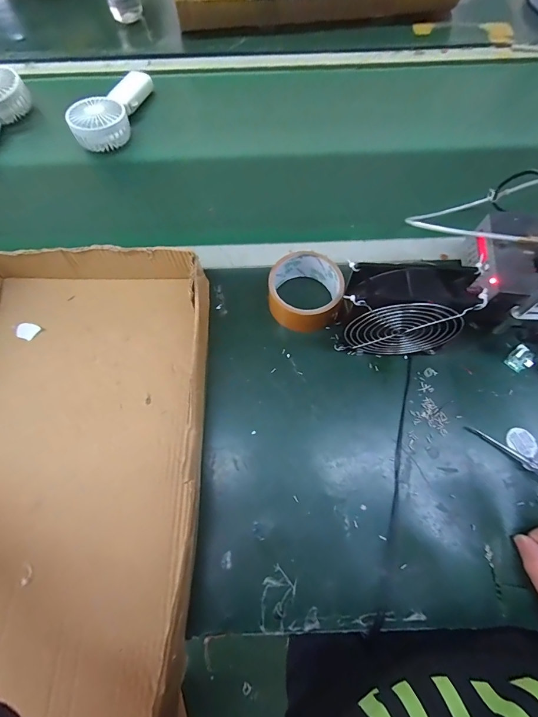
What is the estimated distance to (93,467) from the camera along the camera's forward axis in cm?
36.7

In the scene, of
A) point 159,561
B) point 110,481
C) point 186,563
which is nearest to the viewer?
point 186,563

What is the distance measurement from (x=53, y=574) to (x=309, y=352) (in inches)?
13.77

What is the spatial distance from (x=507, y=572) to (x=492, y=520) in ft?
0.148

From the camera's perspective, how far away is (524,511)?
13.33 inches

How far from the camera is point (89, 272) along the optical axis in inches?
16.79

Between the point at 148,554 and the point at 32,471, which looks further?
the point at 32,471

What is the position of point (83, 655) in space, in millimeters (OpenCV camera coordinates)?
(-166, 266, 297)

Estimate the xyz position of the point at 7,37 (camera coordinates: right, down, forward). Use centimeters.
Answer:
(-55.7, -68.2, 70.5)

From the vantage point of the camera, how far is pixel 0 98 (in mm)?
541

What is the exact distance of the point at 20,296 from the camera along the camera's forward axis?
426 millimetres

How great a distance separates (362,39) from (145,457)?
813mm

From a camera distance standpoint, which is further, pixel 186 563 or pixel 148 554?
pixel 148 554

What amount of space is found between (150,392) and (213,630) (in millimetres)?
244

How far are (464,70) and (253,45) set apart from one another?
38.0 cm

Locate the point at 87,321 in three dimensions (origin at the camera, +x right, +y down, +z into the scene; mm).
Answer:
(-230, -47, 419)

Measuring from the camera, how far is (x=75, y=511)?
35.0 cm

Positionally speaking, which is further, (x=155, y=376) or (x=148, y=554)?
(x=155, y=376)

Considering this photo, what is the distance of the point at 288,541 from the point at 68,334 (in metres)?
0.356

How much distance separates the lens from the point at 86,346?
1.344 ft

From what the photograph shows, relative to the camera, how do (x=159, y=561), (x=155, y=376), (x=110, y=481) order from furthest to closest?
1. (x=155, y=376)
2. (x=110, y=481)
3. (x=159, y=561)

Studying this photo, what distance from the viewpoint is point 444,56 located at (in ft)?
1.973

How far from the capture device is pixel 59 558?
33.1cm
